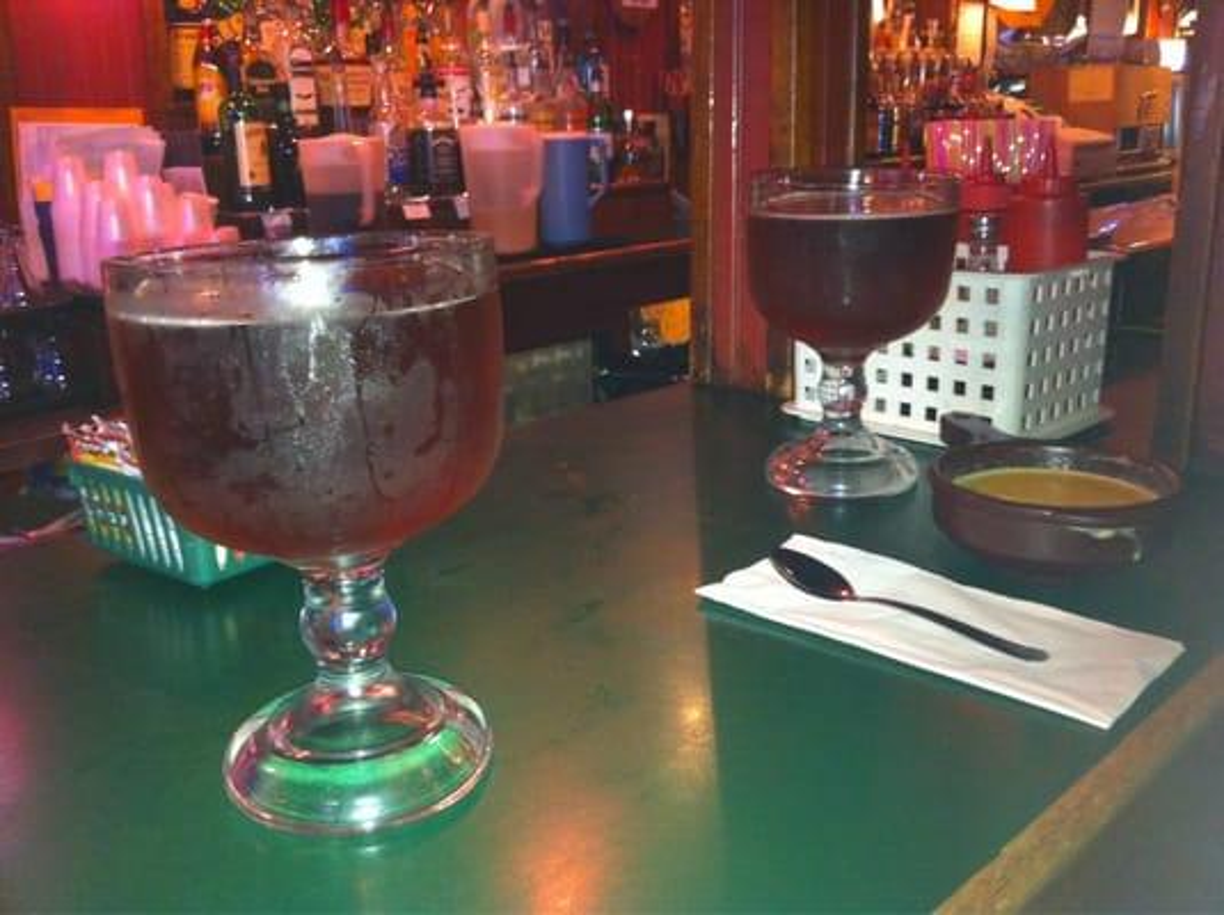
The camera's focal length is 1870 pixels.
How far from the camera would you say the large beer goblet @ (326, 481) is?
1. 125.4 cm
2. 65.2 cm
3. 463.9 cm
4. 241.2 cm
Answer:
2
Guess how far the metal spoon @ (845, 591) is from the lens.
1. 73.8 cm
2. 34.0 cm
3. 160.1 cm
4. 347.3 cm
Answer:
1
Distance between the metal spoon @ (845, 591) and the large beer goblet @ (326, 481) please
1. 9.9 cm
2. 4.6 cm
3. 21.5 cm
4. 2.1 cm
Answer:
3
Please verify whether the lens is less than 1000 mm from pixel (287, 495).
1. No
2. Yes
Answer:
2
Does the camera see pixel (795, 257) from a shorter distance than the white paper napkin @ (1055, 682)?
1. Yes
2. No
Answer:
2
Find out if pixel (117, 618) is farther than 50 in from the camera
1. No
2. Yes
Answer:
1
